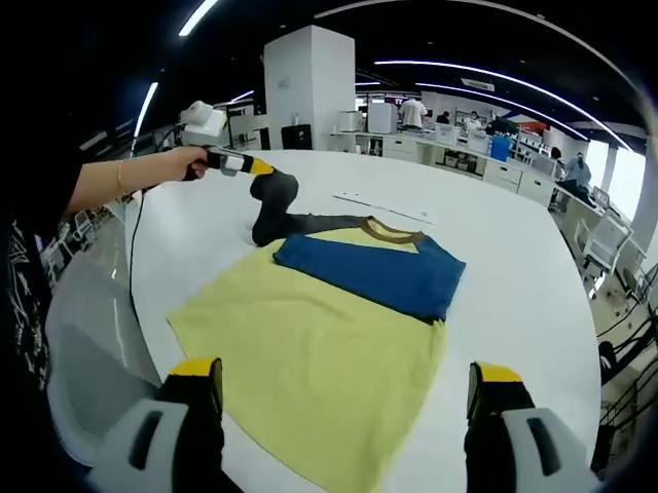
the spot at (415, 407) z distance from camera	0.176 m
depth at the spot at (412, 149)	2.027 m
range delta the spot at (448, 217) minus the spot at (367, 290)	0.190 m
